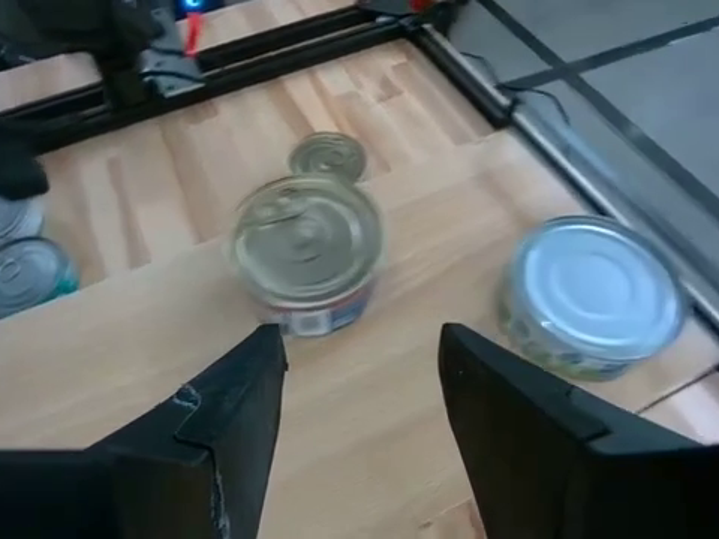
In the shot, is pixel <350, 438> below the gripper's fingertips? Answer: Yes.
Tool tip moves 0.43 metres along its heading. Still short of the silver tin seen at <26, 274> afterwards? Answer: no
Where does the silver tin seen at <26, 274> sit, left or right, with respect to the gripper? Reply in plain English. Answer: My answer: left.
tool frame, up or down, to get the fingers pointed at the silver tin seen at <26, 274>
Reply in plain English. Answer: Move the gripper down.
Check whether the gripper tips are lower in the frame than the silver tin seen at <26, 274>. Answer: Yes.
